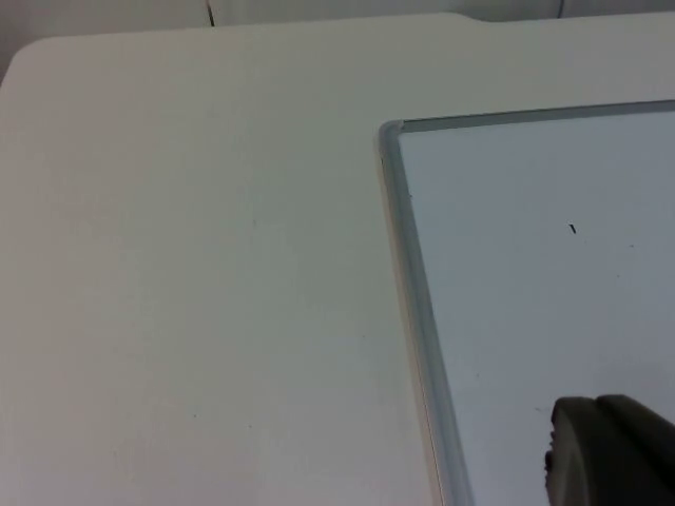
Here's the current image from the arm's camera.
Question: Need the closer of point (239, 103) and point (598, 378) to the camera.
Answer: Point (598, 378)

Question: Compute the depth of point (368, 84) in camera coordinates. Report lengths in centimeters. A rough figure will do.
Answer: 65 cm

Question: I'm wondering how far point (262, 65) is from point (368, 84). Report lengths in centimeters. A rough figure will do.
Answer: 12 cm

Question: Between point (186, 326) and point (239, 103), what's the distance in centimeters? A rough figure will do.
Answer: 26 cm

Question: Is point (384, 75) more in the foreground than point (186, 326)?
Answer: Nope

